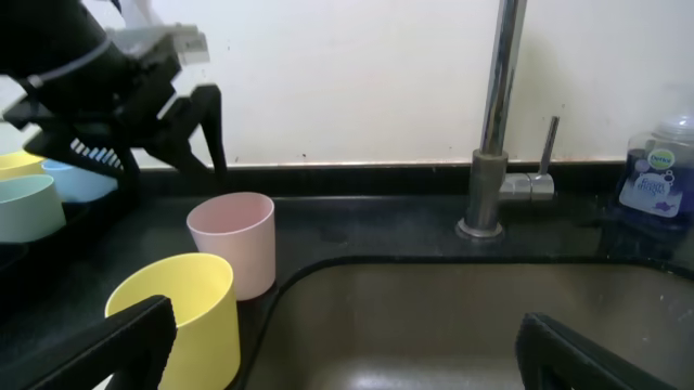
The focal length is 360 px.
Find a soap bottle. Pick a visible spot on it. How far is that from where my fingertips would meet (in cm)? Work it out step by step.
Where the fingertips would meet: pixel (346, 324), depth ≈ 9.7 cm
Soap bottle: pixel (654, 202), depth ≈ 43.0 cm
Forward = object depth − fingertip depth = 43.0 − 9.7 = 33.3 cm
Right of the fingertips ≈ 37.7 cm
Down from the fingertips ≈ -3.0 cm
Distance = √(forward² + right² + down²) = √(33.3² + 37.7² + (-3.0)²) = 50.4 cm
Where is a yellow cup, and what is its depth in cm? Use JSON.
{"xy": [191, 276], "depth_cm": 27.3}
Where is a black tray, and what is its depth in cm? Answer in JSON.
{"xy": [35, 260], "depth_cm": 36.1}
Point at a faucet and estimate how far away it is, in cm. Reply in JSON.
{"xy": [495, 185], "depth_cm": 39.5}
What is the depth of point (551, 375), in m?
0.084
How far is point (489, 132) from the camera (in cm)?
38.3
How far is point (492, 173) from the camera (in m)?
0.389
